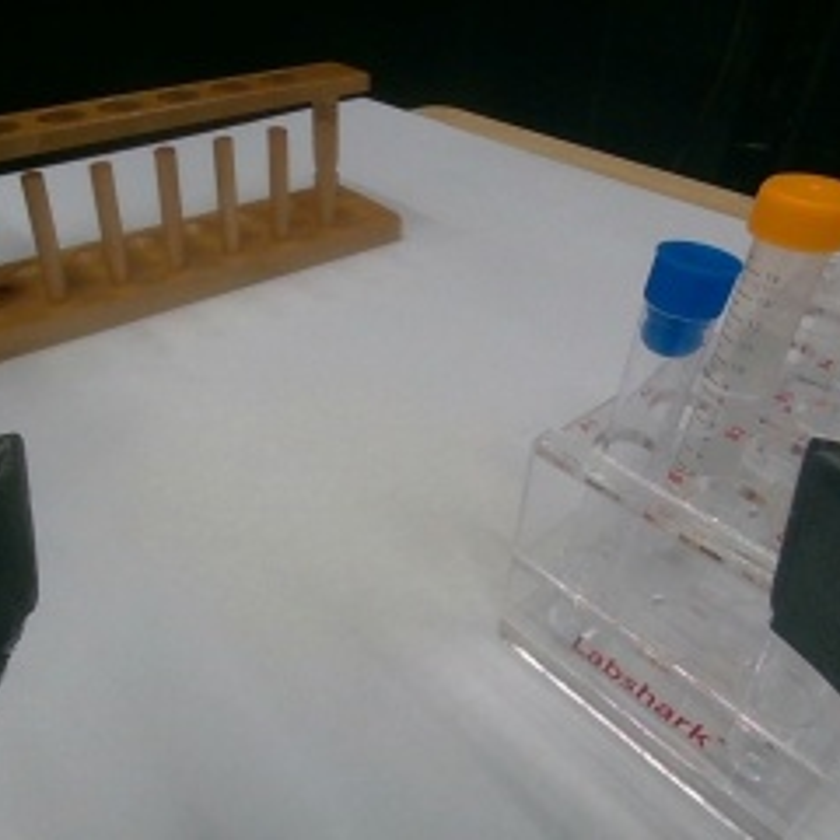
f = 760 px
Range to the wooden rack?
~0.349m
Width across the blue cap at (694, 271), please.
~0.015m
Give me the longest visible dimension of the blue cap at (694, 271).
~0.022m
